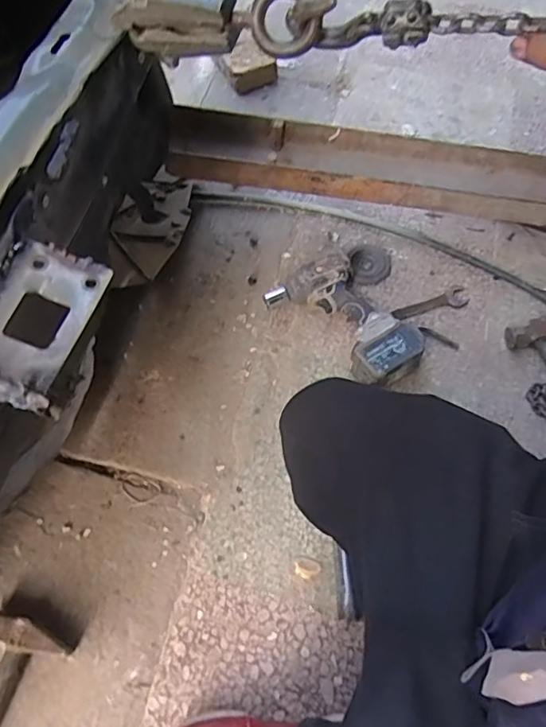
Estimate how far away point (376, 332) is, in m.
0.877
